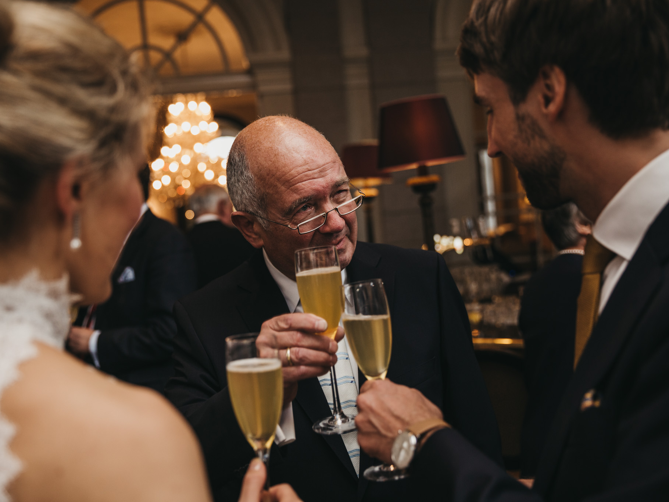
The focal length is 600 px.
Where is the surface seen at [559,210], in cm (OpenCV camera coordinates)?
(105, -19, 280)

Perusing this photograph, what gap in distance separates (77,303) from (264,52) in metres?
7.07

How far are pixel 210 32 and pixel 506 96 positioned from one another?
7.53m

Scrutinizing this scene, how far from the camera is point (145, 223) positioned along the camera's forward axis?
107 inches

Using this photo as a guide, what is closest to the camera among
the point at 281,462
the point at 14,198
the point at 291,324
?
the point at 14,198

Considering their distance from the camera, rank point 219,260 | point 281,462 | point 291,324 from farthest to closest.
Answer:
point 219,260, point 281,462, point 291,324

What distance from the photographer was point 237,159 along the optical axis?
1.86 m

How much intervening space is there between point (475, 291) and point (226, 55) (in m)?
5.57

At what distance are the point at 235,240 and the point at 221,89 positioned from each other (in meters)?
5.05

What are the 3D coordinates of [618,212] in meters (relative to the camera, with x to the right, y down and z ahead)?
(0.48, -0.07, 1.02)

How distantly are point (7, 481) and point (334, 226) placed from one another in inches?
44.6

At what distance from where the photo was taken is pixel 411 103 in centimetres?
352

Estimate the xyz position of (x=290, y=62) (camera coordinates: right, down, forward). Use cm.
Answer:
(-55, -237, 755)

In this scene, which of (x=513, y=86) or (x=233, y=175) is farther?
(x=233, y=175)

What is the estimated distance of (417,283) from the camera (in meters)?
1.77

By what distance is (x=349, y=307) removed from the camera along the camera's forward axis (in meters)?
1.28

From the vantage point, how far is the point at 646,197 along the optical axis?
3.24ft

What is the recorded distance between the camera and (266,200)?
177cm

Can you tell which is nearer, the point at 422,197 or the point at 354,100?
the point at 422,197

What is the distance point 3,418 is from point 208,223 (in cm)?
292

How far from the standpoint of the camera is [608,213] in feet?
3.40

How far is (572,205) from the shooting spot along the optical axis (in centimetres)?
279

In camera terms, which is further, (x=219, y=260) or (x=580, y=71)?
(x=219, y=260)
